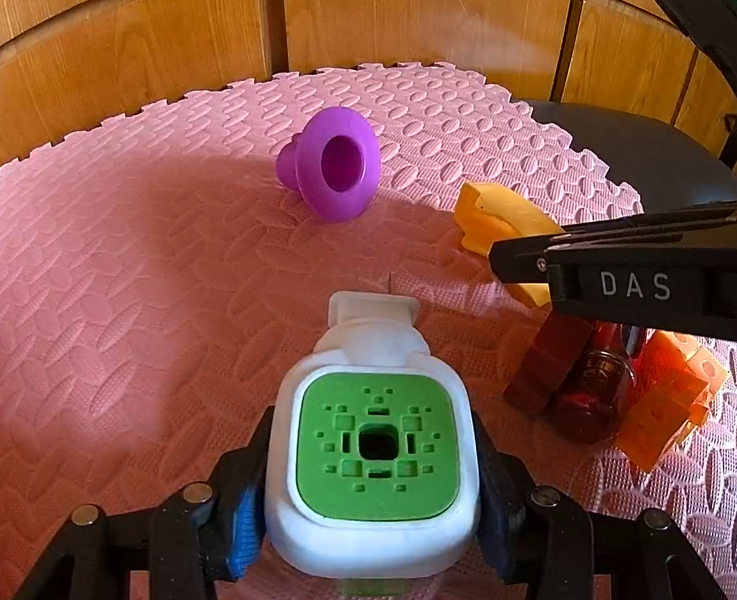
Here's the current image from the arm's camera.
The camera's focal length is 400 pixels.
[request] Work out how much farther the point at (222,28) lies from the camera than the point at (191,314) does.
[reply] 14.3 centimeters
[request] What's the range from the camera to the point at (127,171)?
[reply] 23.2 centimeters
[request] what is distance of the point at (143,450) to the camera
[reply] 11.5 centimeters
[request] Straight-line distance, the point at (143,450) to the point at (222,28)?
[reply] 37.0 centimeters
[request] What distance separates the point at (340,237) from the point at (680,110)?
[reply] 83.5 centimeters
